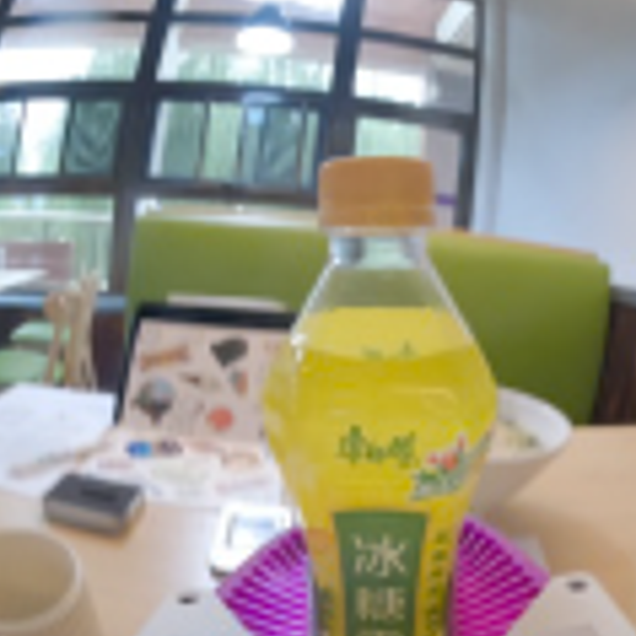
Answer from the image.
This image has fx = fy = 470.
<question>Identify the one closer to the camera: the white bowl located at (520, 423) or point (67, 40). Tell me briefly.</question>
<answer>Going with the white bowl located at (520, 423).</answer>
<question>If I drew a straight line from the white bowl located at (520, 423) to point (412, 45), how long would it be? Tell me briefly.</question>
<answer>Roughly 10.4 ft in a straight line.</answer>
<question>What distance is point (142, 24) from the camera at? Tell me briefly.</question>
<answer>I'd say 8.5 ft.</answer>
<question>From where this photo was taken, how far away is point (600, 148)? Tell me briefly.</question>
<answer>It's roughly 5.4 ft from the lens.</answer>
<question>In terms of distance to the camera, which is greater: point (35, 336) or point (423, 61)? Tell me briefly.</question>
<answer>Point (423, 61) is more distant.</answer>
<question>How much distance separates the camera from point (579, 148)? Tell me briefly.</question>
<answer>It's 6.0 ft away.</answer>
